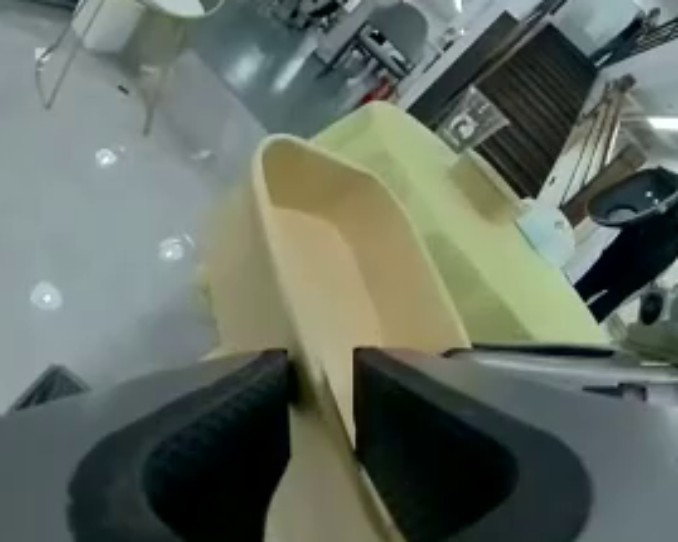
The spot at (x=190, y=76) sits 126.5 cm from the camera.
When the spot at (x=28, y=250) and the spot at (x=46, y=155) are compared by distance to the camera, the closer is the spot at (x=28, y=250).
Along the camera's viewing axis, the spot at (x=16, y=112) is 82.9 cm out.
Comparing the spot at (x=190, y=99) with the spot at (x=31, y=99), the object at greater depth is the spot at (x=190, y=99).
